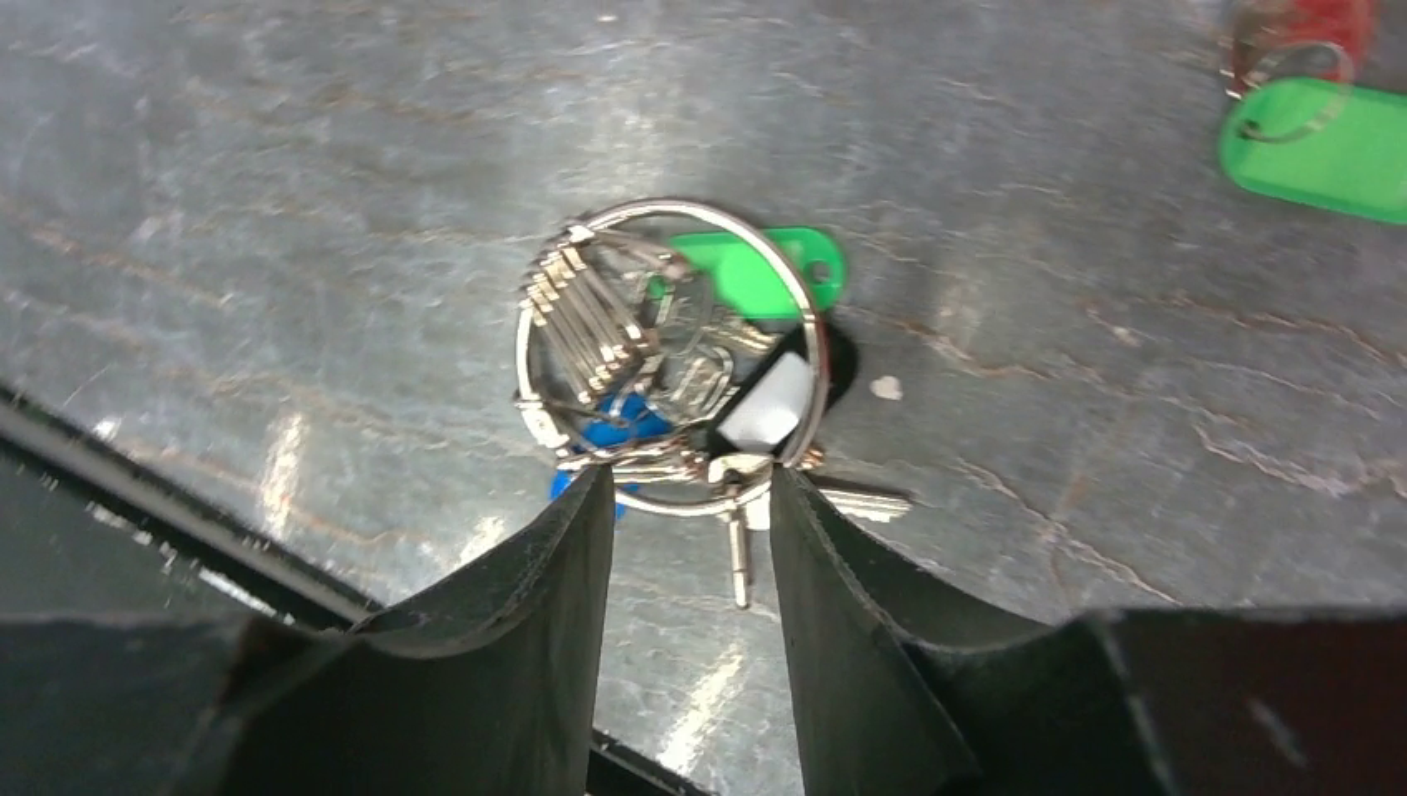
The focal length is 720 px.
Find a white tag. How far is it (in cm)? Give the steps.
Pixel: (769, 403)
Opposite edges: (739, 446), (810, 366)
Size in the image = √((810 − 739)² + (446 − 366)²) = 107 px
Physical size ≈ 2.9 cm
Depth = focal length × physical size ÷ size in the image = 720 × 2.9 ÷ 107 = 19.5 cm
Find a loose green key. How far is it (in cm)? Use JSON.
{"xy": [1311, 140], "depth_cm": 14.3}
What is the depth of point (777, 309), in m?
0.179
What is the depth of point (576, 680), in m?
0.101
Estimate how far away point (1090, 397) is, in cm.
17.1
